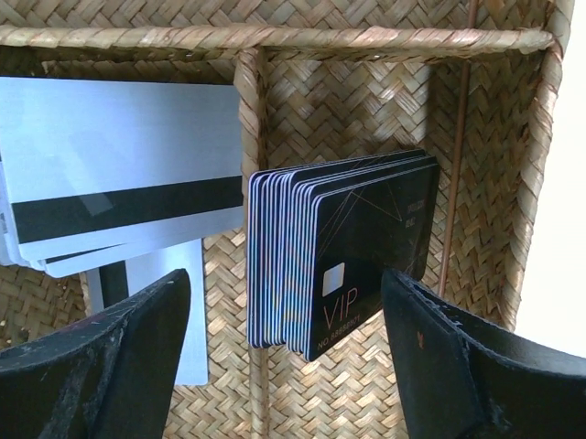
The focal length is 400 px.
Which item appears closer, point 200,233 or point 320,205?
point 320,205

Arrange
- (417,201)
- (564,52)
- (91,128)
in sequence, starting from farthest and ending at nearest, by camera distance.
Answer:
1. (417,201)
2. (91,128)
3. (564,52)

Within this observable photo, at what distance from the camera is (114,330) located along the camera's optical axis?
8.7cm

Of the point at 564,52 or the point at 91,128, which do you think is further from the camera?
the point at 91,128

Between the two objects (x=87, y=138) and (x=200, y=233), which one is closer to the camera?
(x=87, y=138)

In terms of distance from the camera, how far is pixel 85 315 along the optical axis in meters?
0.183

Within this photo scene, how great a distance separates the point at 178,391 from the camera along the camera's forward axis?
204mm

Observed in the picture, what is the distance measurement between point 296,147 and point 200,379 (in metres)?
0.125

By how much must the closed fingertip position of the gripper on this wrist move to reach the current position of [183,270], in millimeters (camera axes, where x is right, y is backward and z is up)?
(-36, 9, 4)

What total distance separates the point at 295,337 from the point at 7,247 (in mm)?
94

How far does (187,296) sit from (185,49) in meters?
0.082

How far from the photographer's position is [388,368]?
7.91 inches

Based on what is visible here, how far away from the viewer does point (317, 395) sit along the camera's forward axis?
0.676 ft

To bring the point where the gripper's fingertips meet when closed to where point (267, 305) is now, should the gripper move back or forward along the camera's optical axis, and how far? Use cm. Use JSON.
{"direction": "back", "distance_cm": 2.9}

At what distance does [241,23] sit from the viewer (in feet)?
0.503

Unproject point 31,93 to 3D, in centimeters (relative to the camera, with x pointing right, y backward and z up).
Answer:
(-7.5, -11.3, 3.6)

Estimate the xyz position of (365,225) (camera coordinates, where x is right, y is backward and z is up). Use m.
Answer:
(0.023, -0.128, -0.002)

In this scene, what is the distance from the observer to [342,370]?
201mm

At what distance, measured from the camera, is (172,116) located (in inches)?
5.48

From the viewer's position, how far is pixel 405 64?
157 mm

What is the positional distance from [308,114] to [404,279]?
0.256 ft

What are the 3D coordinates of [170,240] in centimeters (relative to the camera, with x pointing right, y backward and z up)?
(-4.6, -14.9, -0.8)

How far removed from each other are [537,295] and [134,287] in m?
0.196

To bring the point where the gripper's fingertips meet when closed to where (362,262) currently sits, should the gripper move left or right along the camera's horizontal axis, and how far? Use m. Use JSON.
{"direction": "right", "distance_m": 0.026}

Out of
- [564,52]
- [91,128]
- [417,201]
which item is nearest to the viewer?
[564,52]

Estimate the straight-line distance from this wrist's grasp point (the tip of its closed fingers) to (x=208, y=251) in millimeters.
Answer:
49

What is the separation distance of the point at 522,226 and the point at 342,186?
5.5 cm
